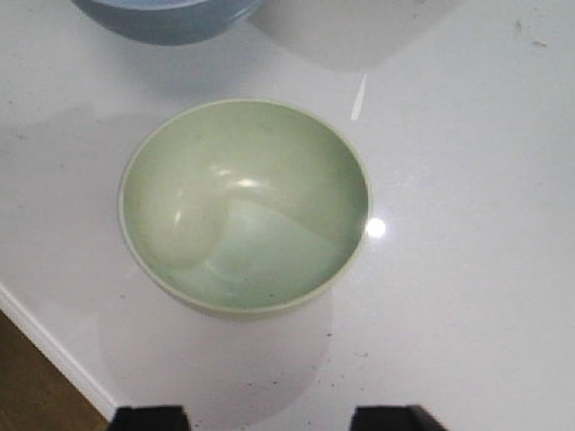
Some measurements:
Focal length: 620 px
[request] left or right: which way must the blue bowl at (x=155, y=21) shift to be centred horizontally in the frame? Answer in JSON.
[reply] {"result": "right"}
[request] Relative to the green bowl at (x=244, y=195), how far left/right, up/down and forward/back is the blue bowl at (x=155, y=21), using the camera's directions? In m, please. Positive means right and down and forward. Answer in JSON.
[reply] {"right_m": -0.041, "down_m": -0.071, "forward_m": -0.079}
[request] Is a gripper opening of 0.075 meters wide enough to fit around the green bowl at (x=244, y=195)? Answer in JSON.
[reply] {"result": false}
